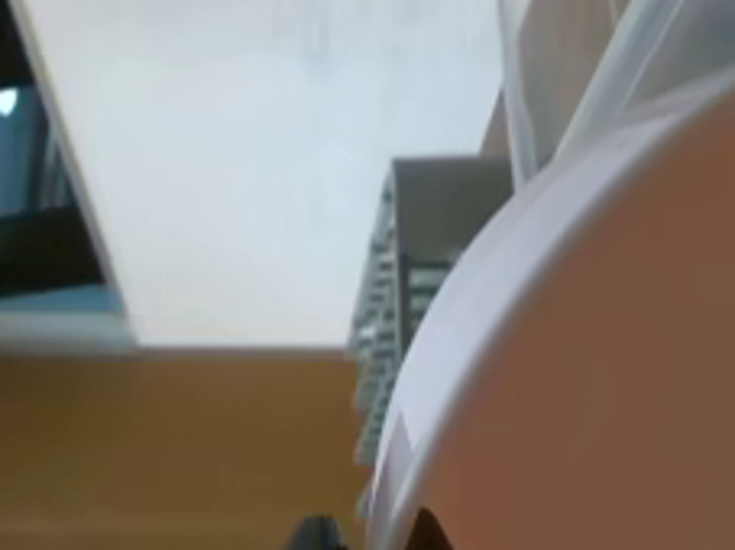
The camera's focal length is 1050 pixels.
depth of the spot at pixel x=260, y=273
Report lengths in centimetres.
112.7 centimetres
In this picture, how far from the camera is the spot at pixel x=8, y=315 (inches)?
52.9 inches
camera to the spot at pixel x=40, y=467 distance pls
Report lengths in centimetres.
128.5 centimetres
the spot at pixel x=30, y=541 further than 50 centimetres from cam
Yes
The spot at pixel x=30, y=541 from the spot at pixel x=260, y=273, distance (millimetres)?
449 millimetres
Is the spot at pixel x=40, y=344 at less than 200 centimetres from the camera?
Yes
